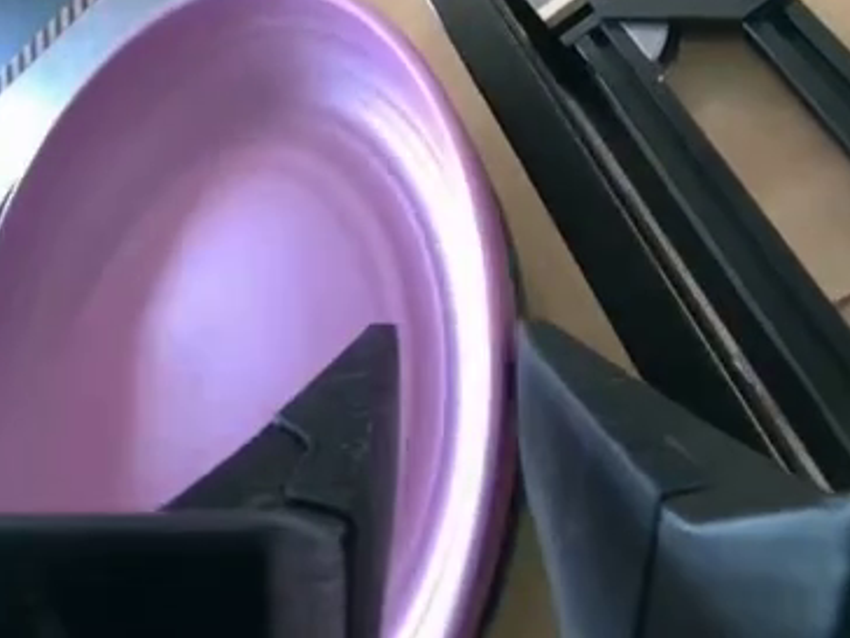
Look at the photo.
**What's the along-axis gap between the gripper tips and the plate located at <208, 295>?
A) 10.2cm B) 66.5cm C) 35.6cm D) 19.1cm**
A)

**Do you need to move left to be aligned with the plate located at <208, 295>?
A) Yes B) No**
A)

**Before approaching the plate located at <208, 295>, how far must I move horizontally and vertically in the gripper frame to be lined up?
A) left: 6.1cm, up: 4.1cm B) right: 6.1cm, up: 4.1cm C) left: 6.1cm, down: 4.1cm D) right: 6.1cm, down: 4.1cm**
C)

